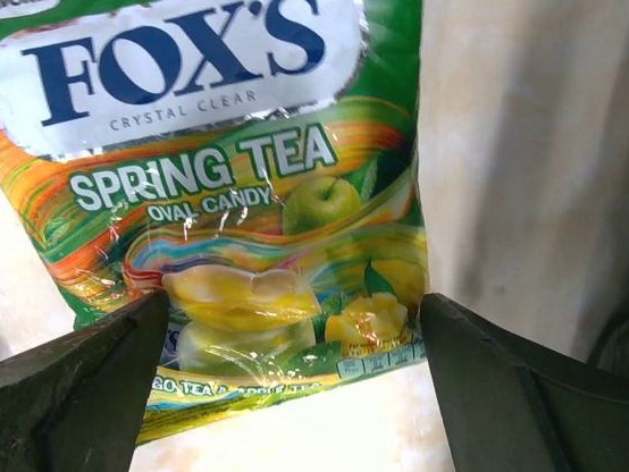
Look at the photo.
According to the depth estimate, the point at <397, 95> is 11.9 centimeters from the camera.
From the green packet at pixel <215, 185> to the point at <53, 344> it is 5.5 centimeters.
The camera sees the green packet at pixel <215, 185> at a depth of 12.2 centimeters.
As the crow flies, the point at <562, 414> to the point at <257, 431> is 15.9 centimeters.
